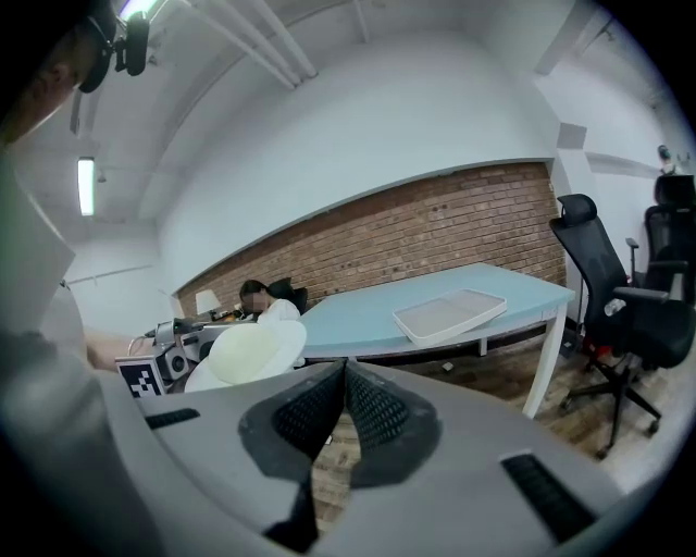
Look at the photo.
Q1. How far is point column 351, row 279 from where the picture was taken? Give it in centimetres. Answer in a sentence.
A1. It's roughly 130.7 centimeters from the lens.

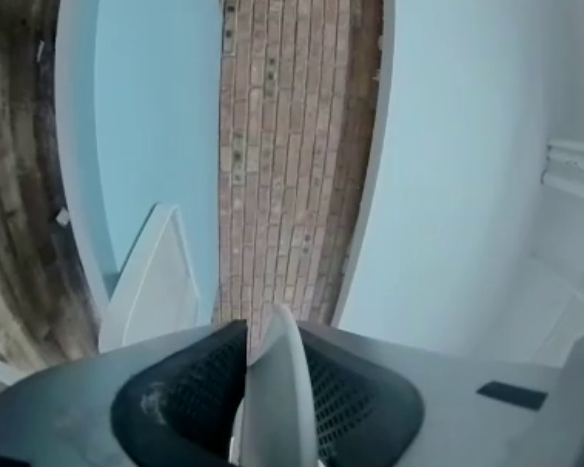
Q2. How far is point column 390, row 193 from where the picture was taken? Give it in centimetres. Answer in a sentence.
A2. It's roughly 98.6 centimeters from the lens.

